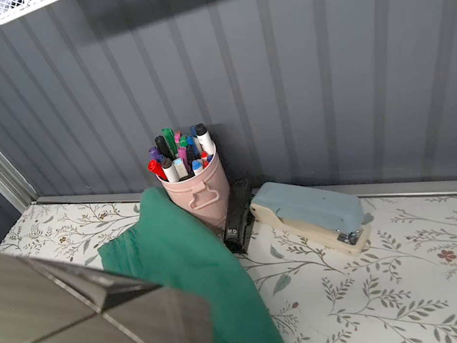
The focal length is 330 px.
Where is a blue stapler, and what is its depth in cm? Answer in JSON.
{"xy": [320, 215], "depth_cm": 39.7}
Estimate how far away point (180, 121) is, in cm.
51.9
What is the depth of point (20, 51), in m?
0.528
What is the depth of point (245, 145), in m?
0.509
